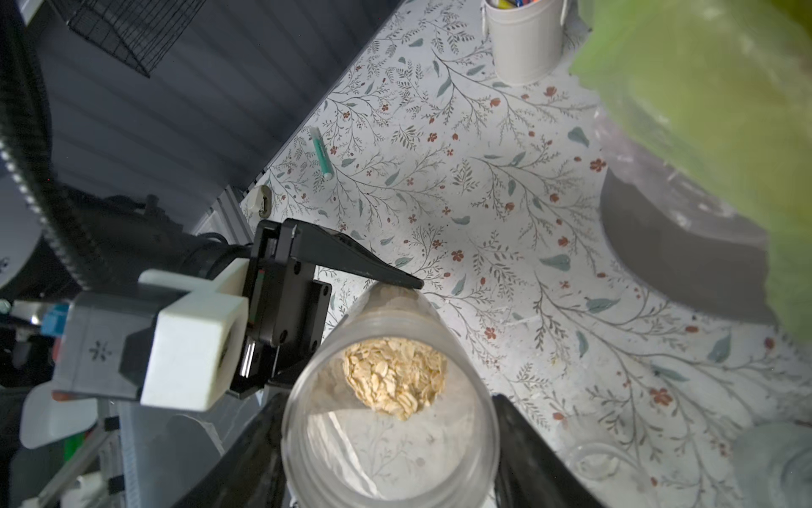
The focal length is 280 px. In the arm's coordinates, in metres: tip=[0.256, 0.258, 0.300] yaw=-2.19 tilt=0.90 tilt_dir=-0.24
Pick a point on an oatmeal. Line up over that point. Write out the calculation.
Oatmeal: pixel (396, 379)
Going straight down, the gripper lands at: (436, 398)
Gap right in the picture ~ -0.019 m
Gap up in the picture ~ 0.007 m
Picture right, in the arm's axes = (cos(yaw), sin(yaw)) = (cos(-2.19), sin(-2.19)) = (-0.580, -0.814)
Picture up, in the arm's axes = (-sin(yaw), cos(yaw)) = (0.814, -0.580)
Move = gap right * picture right + gap up * picture up = -0.019 * (-0.580, -0.814) + 0.007 * (0.814, -0.580) = (0.017, 0.011) m
New position = tip + move = (0.256, 0.258) + (0.017, 0.011) = (0.273, 0.269) m
Length of the move = sqrt(0.017**2 + 0.011**2) = 0.02025 m
Lined up before moving (within 0.02 m)? 0.02025 >= 0.02, so no
